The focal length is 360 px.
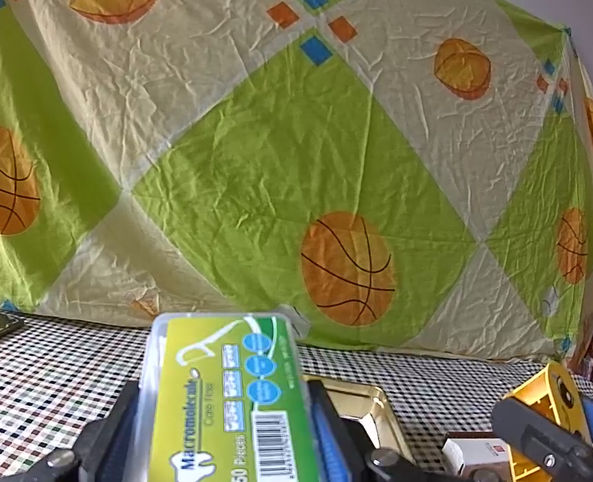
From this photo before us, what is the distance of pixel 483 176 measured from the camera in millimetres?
550

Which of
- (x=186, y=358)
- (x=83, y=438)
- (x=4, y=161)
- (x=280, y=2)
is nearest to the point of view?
(x=83, y=438)

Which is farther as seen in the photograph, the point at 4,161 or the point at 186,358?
the point at 4,161

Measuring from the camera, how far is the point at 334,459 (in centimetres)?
7.9

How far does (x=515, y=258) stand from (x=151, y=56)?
2.197 feet

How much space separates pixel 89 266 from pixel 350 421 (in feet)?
1.502

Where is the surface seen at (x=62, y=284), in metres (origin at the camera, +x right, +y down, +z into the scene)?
(-0.324, 0.052, 0.421)

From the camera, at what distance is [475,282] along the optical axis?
560 mm

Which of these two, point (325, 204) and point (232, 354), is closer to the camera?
point (232, 354)

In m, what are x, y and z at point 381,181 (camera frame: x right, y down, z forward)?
(0.124, -0.086, 0.505)

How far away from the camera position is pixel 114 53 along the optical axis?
40.2 centimetres

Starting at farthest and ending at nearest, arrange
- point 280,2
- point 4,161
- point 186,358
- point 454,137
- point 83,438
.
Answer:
1. point 454,137
2. point 280,2
3. point 4,161
4. point 186,358
5. point 83,438

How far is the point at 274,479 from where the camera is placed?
7.4 cm

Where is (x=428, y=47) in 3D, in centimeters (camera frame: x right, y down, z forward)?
(23.4, -32.7, 51.3)

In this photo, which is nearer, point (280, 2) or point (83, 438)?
point (83, 438)

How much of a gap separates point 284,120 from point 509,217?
424 millimetres

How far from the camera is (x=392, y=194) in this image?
51.0 cm

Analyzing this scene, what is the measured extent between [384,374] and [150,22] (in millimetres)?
593

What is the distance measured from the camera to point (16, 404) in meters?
0.220

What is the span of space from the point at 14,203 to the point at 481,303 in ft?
2.475

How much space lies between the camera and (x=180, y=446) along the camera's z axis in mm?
77

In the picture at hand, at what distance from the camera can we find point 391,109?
0.502 metres

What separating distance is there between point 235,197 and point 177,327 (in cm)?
35.9
